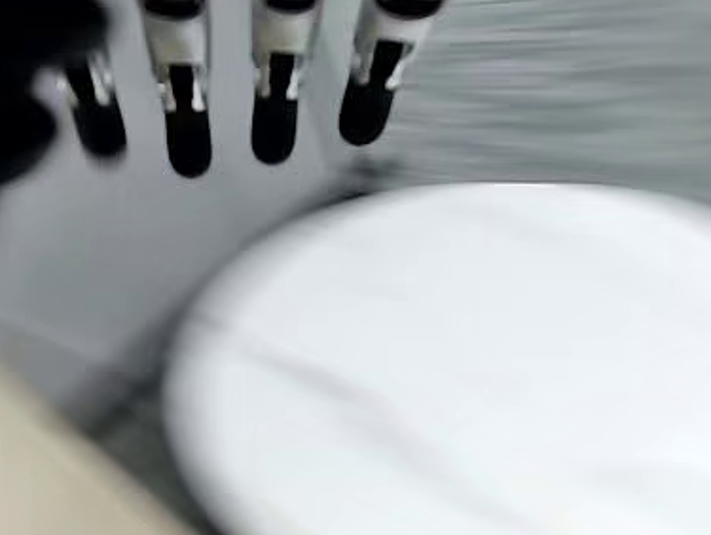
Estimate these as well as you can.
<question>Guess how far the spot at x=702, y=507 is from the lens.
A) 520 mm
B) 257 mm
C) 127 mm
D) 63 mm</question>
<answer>B</answer>
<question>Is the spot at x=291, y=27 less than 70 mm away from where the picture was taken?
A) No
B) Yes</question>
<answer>A</answer>
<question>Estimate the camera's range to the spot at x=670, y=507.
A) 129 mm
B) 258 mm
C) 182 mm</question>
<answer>B</answer>
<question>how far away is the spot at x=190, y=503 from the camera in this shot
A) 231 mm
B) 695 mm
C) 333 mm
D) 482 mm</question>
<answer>C</answer>
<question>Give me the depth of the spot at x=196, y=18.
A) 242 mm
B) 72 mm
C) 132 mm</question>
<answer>C</answer>
